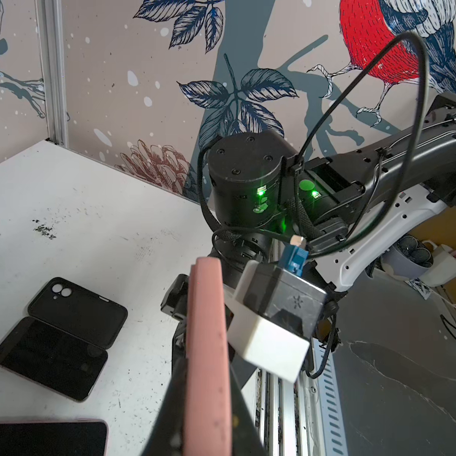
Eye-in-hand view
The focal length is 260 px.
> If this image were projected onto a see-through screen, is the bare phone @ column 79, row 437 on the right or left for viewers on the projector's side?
Left
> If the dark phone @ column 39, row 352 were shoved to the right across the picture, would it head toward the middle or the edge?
The middle
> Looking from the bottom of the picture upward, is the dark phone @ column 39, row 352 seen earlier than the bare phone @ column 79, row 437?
No
